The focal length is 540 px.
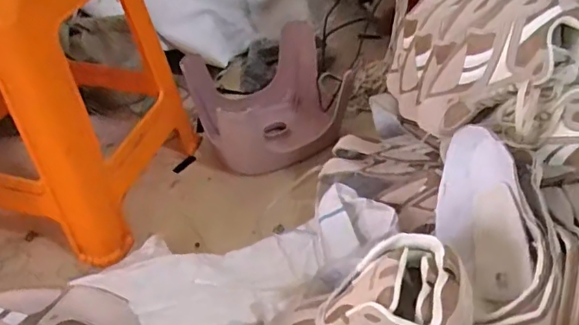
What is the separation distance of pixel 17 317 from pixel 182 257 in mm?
265

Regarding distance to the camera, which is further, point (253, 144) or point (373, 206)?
point (253, 144)

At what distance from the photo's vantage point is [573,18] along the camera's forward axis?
0.61 metres

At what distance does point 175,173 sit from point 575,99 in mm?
724

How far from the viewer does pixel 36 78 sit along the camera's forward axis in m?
0.76

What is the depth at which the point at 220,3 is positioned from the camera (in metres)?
1.34

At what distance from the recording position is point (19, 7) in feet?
2.33

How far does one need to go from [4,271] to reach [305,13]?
89.8cm

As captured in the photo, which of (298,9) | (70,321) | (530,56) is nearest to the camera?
(70,321)

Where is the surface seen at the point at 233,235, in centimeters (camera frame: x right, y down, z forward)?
(-10.0, 13.0, 96.9)

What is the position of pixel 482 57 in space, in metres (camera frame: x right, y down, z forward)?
(0.232, -0.127, 0.653)

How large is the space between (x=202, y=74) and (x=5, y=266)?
0.51 m

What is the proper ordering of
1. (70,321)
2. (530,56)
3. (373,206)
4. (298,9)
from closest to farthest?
1. (70,321)
2. (530,56)
3. (373,206)
4. (298,9)

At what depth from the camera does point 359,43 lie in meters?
1.30

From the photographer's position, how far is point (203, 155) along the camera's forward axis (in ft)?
3.73

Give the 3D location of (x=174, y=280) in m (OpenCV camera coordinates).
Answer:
(-0.168, 0.171, 0.785)

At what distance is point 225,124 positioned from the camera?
0.96 m

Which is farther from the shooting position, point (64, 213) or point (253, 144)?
point (253, 144)

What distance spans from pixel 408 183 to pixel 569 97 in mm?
294

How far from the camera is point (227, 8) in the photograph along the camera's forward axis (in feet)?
4.41

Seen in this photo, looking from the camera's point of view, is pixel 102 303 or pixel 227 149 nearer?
pixel 102 303

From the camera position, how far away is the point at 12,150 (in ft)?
3.77

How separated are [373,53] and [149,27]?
0.58 m
